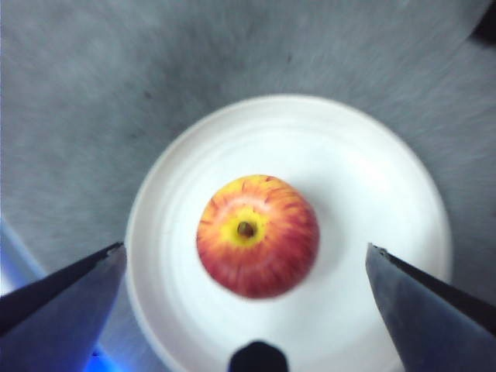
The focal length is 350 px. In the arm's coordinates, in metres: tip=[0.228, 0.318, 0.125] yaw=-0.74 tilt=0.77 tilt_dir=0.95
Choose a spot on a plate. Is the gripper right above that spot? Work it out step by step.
Plate: at (372, 178)
Spot straight below the gripper: (271, 287)
Offset right in the image ≈ 0.072 m
Offset up in the image ≈ 0.070 m
Image right, in the arm's axes = (cos(yaw), sin(yaw)) = (cos(-0.74), sin(-0.74)) = (0.738, -0.674)
Image up, in the arm's axes = (-sin(yaw), cos(yaw)) = (0.674, 0.738)
Move = offset right · image right + offset up · image up = 0.072 · (0.738, -0.674) + 0.070 · (0.674, 0.738) = (0.100, 0.003) m
Target = tip + move = (0.228, 0.318) + (0.100, 0.003) = (0.328, 0.321) m
Length of the move = √(0.100² + 0.003²) = 0.100 m
Lined up (within 0.02 m)? 0.100 ≥ 0.02, so no
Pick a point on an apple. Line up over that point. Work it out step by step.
Apple: at (257, 233)
Spot straight below the gripper: (271, 287)
Offset right in the image ≈ -0.002 m
Offset up in the image ≈ 0.018 m
Image right, in the arm's axes = (cos(yaw), sin(yaw)) = (cos(-0.74), sin(-0.74)) = (0.738, -0.674)
Image up, in the arm's axes = (-sin(yaw), cos(yaw)) = (0.674, 0.738)
Move = offset right · image right + offset up · image up = -0.002 · (0.738, -0.674) + 0.018 · (0.674, 0.738) = (0.011, 0.015) m
Target = tip + move = (0.228, 0.318) + (0.011, 0.015) = (0.239, 0.333) m
Length of the move = √(0.011² + 0.015²) = 0.019 m
Already lined up (within 0.02 m)? 0.019 < 0.02, so yes
